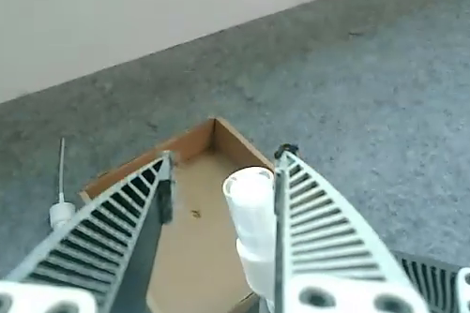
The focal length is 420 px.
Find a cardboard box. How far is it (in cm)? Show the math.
Location: (199, 290)
Opposite edges: (156, 146), (252, 305)
Size in pixels = sqrt((252 - 156)^2 + (305 - 146)^2) = 186 px
True size ≈ 15.8 cm
Depth = focal length * true size / size in pixels = 420 * 15.8 / 186 = 35.7 cm
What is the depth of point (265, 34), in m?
0.583
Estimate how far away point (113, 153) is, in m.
0.450
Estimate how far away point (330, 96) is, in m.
0.494
